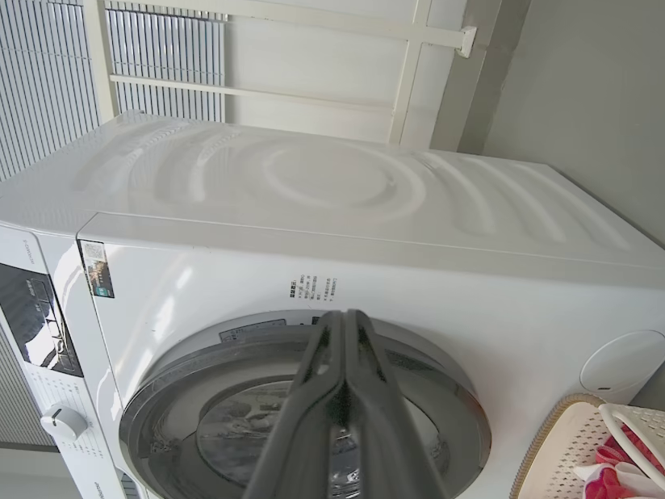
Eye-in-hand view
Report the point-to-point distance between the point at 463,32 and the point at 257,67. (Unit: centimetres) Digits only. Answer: 58
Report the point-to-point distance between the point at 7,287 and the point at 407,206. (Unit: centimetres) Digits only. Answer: 47
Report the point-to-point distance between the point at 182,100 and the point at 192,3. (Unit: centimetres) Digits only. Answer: 29
